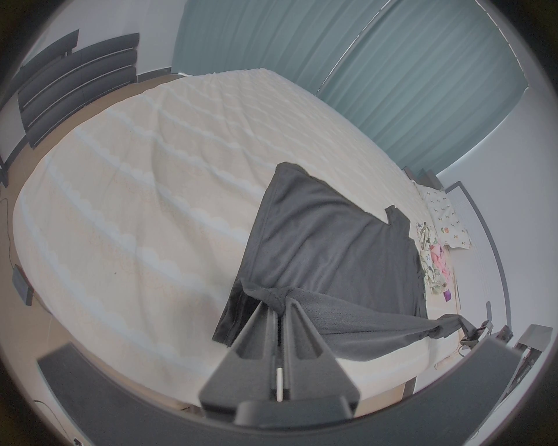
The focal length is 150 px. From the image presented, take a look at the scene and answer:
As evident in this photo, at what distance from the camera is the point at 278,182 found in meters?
0.25

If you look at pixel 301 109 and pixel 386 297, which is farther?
pixel 301 109

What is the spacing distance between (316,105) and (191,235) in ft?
3.09

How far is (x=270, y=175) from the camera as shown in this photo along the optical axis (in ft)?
0.86

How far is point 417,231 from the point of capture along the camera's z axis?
561 millimetres

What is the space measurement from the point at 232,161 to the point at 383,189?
581mm

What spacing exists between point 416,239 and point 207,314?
0.76m

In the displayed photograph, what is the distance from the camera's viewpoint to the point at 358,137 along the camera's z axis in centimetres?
77.9

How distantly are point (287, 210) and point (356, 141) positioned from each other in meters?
0.75

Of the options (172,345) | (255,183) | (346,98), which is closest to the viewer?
(172,345)

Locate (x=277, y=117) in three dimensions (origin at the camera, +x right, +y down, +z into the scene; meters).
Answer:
(-0.005, -0.323, 0.404)

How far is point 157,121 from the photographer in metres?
0.20

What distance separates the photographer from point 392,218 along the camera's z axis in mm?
414

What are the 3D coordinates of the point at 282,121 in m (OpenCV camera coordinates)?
(0.011, -0.304, 0.401)

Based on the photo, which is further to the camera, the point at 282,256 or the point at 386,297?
the point at 386,297

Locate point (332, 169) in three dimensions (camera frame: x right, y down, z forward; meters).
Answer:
(0.148, -0.147, 0.386)

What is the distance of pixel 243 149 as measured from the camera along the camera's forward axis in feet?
0.87

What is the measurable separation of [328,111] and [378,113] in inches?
29.99

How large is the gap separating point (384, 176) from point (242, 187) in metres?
0.74

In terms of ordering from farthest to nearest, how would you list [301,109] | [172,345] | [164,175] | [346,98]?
1. [346,98]
2. [301,109]
3. [164,175]
4. [172,345]

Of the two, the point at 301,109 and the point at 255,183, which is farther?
the point at 301,109

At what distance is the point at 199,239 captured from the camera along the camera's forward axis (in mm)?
162

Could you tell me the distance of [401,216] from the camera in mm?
450
